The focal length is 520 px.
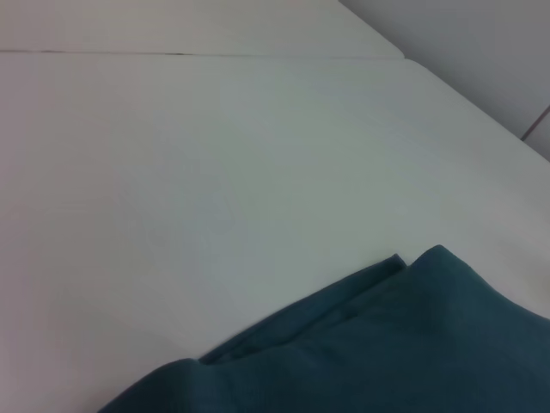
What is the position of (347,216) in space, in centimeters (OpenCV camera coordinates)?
(5.6, 0.5, 37.2)

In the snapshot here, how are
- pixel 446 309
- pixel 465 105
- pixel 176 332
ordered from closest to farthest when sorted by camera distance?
pixel 176 332
pixel 446 309
pixel 465 105

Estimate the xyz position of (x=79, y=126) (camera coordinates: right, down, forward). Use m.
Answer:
(-0.112, -0.049, 0.311)

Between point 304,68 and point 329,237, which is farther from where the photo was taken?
point 304,68

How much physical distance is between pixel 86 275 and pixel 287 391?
0.336 feet

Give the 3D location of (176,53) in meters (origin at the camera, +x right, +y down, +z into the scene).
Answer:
(-0.079, -0.132, 0.445)

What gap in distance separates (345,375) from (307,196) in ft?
0.492

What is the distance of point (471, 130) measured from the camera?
0.656 m

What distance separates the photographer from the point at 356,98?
1.832 ft

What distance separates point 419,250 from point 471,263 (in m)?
0.051

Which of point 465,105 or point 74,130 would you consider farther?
point 465,105

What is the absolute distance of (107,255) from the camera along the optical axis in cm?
24.9

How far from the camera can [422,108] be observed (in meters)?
0.633

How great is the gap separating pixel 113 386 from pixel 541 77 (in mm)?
733

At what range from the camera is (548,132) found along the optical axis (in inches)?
29.43

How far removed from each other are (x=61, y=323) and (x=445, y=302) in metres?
0.190

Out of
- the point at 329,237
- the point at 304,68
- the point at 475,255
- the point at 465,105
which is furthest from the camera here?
the point at 465,105

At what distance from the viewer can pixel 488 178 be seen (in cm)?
55.7

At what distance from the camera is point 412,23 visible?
81.6 cm

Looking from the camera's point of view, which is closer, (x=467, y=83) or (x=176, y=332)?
(x=176, y=332)

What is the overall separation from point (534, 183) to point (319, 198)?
365 millimetres

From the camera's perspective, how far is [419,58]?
82.1 cm

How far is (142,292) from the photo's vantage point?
0.793 feet
